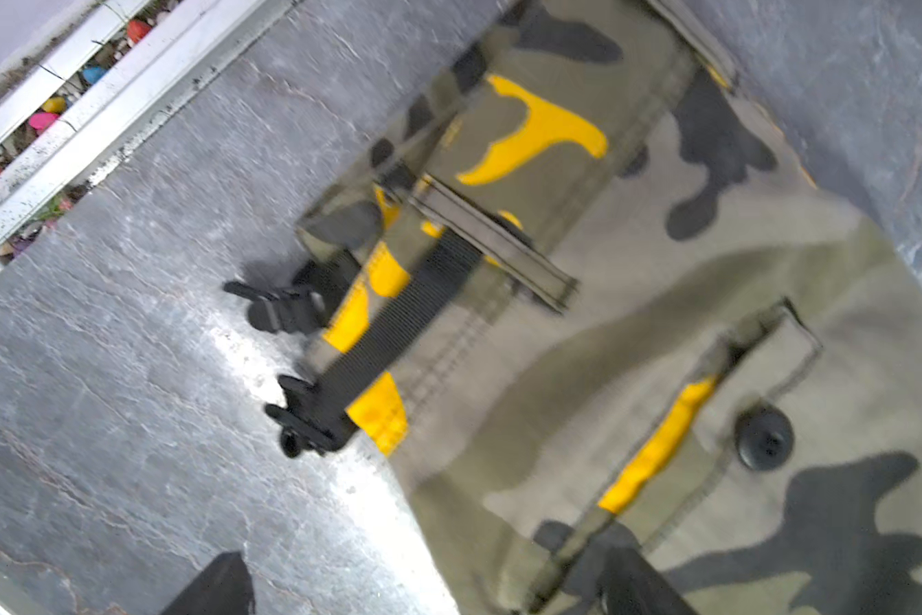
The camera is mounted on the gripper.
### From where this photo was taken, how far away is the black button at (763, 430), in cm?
Approximately 16.1 cm.

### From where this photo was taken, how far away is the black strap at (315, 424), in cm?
Approximately 16.3 cm.

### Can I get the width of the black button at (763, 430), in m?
0.019 m, roughly.

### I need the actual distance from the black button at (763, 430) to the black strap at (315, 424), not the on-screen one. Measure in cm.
Roughly 15.6 cm.

